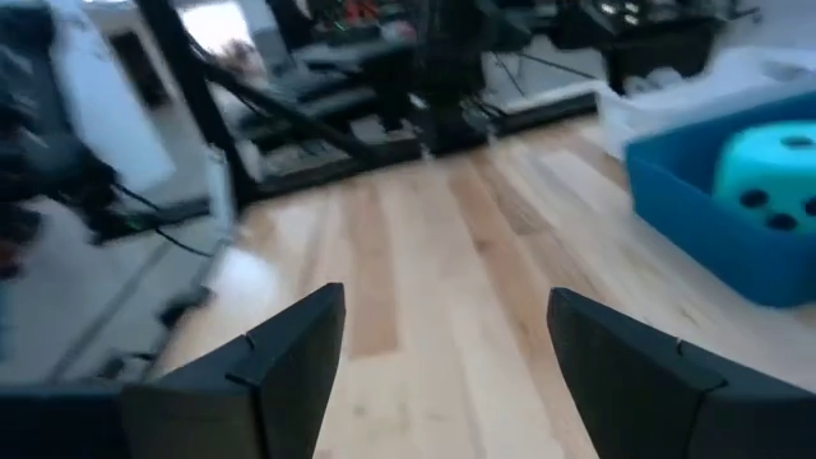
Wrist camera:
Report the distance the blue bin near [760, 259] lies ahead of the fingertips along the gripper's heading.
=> 5.8 inches.
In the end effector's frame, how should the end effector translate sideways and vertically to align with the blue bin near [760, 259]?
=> Right 8.5 inches / down 2.1 inches.
